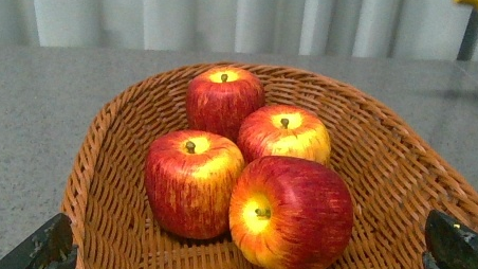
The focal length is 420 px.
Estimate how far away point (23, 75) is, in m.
0.560
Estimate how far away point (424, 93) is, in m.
0.532
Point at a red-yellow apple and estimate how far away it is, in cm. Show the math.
Position in the image: (291, 208)
Edge pixels: (230, 215), (352, 215)
Size in the image = 352 - 230 = 122 px
Physical size ~ 7.0 cm
Distance = focal length * physical size / size in the image = 420 * 7.0 / 122 = 24.1 cm
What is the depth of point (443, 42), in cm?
63.5
